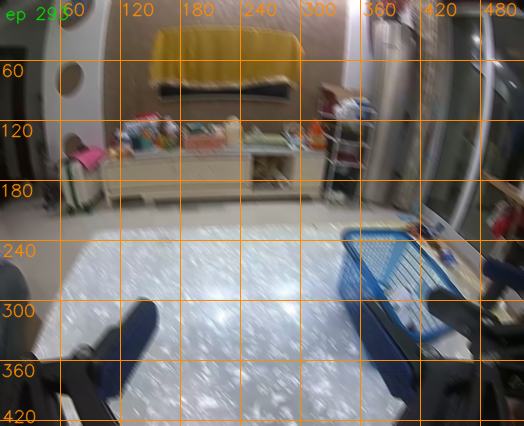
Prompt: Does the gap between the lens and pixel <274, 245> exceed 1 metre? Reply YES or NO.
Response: NO

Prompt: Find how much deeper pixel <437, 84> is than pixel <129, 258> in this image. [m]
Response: 0.90 metres

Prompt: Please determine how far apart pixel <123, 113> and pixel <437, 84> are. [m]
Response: 2.71 metres

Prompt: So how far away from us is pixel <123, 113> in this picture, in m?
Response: 1.68 metres

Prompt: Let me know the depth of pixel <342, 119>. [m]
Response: 1.66 metres

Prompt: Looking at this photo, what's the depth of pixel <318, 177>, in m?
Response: 1.93 metres

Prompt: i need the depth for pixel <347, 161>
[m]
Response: 1.87 metres

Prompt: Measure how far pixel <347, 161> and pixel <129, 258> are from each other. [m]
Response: 1.79 metres

